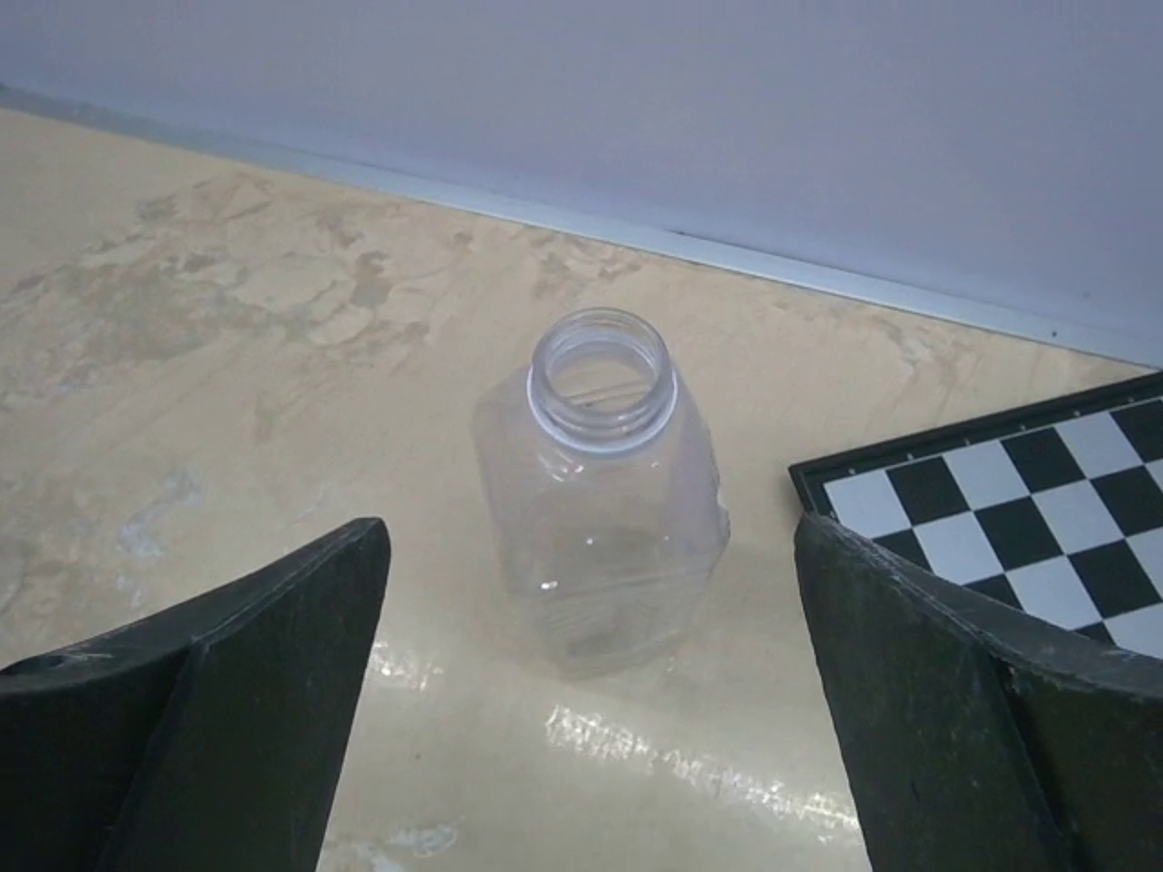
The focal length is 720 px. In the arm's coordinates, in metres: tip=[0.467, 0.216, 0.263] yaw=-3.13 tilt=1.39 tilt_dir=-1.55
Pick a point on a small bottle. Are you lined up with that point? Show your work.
Small bottle: at (611, 531)
Where the gripper would land if it went straight down: (607, 716)
Gap right in the image: about 0.004 m
Gap up in the image: about 0.025 m
Image right, in the arm's axes = (cos(yaw), sin(yaw)) = (cos(-3.13), sin(-3.13)) = (-1.000, -0.012)
Image up, in the arm's axes = (-sin(yaw), cos(yaw)) = (0.012, -1.000)
Move = gap right * image right + gap up * image up = 0.004 * (-1.000, -0.012) + 0.025 * (0.012, -1.000) = (-0.004, -0.025) m
Target = tip + move = (0.467, 0.216) + (-0.004, -0.025) = (0.463, 0.191) m
Length of the move = sqrt((-0.004)^2 + (-0.025)^2) = 0.025 m
Lined up (within 0.02 m)? 0.025 >= 0.02, so no
